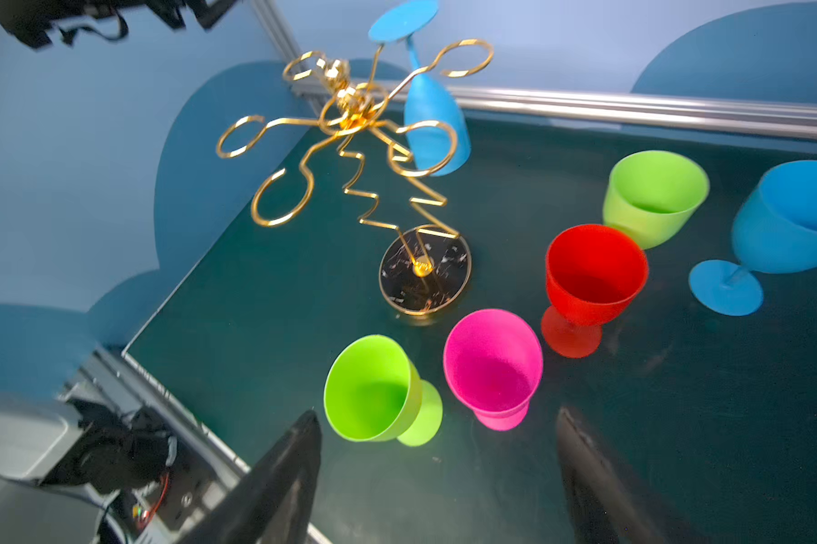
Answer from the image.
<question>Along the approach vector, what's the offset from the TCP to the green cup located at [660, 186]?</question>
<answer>280mm</answer>
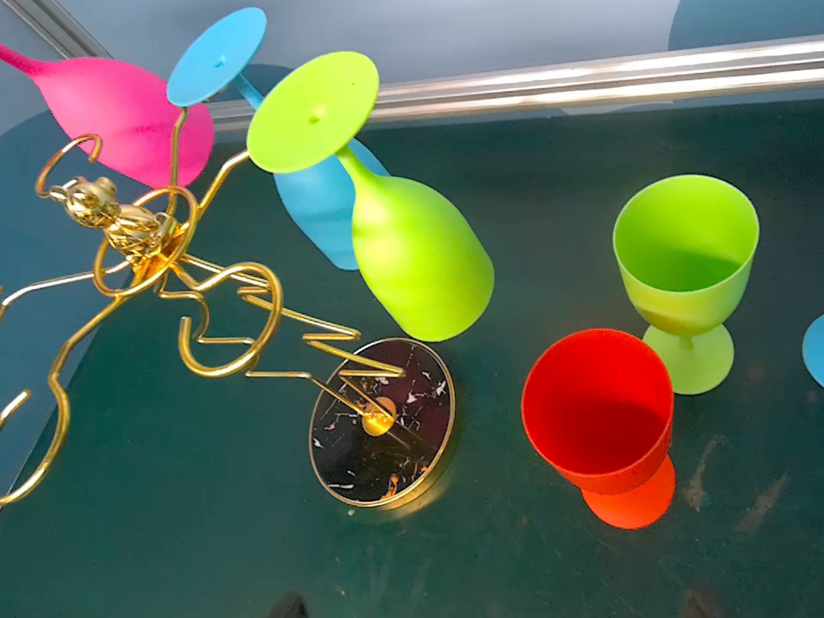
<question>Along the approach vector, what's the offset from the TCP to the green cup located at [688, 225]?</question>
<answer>295mm</answer>
